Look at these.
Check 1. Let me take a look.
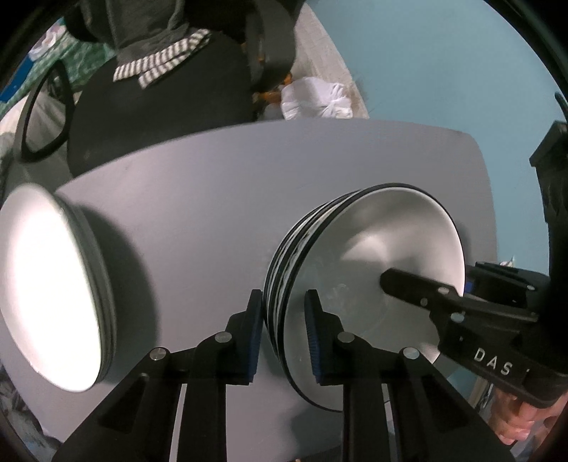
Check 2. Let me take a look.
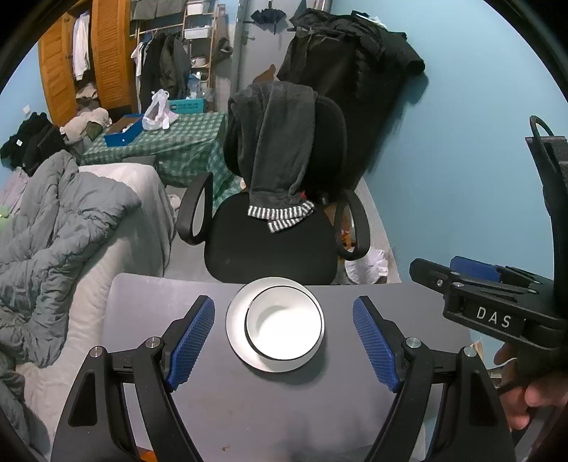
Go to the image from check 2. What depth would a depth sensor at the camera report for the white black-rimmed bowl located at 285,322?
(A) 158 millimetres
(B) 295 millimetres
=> (B)
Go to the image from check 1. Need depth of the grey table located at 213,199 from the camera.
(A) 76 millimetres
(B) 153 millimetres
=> (B)
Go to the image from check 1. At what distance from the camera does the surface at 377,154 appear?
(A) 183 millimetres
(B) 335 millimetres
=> (A)
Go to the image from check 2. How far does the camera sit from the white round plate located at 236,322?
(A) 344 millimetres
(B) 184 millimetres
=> (A)
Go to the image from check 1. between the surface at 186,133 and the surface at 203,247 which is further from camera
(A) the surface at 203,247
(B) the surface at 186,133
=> (B)
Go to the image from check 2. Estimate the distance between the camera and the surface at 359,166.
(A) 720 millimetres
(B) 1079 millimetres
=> (B)
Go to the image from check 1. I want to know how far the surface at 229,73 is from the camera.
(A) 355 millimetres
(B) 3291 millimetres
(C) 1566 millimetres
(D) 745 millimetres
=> (A)
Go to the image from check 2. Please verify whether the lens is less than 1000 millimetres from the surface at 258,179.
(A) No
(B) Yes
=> (B)
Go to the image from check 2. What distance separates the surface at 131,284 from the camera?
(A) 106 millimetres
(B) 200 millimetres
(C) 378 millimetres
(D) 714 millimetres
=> (C)
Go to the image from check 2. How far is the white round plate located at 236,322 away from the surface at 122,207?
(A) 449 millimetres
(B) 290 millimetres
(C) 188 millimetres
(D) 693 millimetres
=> (D)
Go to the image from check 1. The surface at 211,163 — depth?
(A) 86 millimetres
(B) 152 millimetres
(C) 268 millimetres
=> (B)
